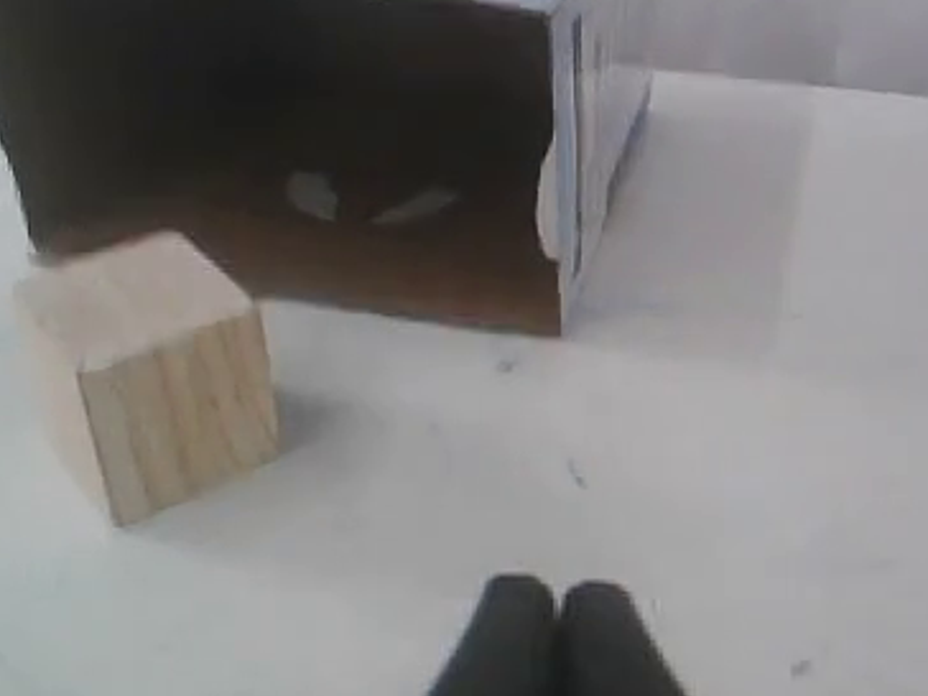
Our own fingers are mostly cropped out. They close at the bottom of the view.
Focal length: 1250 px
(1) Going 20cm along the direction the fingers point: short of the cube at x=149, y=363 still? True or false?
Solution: true
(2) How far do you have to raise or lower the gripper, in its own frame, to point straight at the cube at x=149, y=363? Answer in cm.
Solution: The up/down offset of the cube at x=149, y=363 from the tool axis, in gripper coordinates, is 6.9cm down.
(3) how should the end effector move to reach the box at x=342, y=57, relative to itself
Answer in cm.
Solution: For the tool tip to get to the box at x=342, y=57, move it 7.5cm left, 0.8cm up and 37.1cm forward.
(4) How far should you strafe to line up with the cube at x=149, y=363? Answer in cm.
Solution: Measured left/right from the fingertips, the cube at x=149, y=363 sits 12.1cm left.
